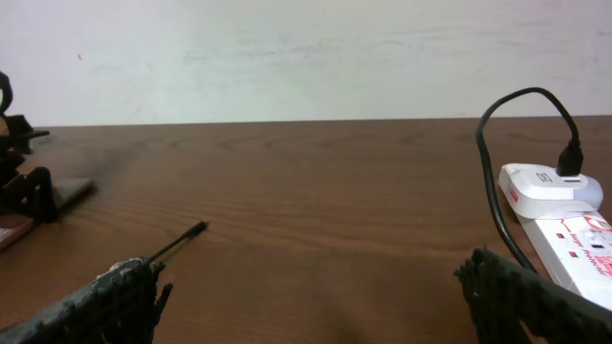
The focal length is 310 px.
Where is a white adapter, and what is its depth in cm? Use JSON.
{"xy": [556, 202], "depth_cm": 28.9}
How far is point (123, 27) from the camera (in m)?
0.608
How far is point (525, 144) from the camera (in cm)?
44.4
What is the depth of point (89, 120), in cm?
75.0
